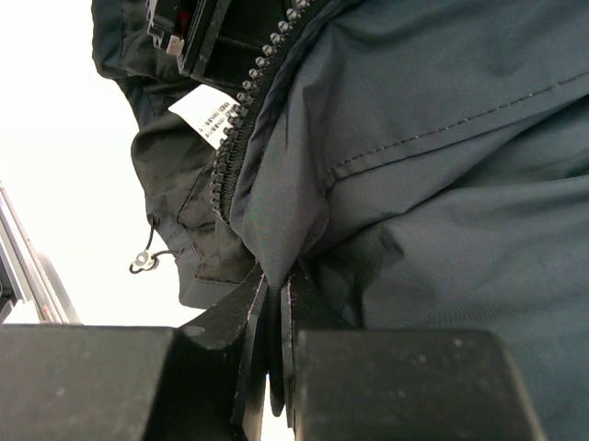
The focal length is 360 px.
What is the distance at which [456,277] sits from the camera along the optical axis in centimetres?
13.5

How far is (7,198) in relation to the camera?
0.45 meters

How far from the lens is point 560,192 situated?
13.0cm

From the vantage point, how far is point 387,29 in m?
0.13

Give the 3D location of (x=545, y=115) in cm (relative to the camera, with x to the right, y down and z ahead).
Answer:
(8.9, -4.0, 12.7)

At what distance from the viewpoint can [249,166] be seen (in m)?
0.13

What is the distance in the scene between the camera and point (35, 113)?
0.48 meters

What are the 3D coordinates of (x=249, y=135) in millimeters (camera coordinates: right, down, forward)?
(-16, -33, 129)

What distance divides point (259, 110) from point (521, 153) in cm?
10.1

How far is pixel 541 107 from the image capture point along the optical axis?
0.12 metres

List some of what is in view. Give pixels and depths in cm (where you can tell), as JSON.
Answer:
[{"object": "white care label", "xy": [208, 114]}, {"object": "jacket", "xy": [433, 184], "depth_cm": 13.4}, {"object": "drawcord toggle", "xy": [142, 261], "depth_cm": 28.4}]

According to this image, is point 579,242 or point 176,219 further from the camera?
point 176,219

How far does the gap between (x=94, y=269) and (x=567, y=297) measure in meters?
0.33

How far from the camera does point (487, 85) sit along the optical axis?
0.415ft

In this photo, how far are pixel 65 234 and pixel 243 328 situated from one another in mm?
350

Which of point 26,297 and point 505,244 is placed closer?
point 505,244

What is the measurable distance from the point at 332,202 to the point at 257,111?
1.83 inches

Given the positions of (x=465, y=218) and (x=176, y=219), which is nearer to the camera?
(x=465, y=218)
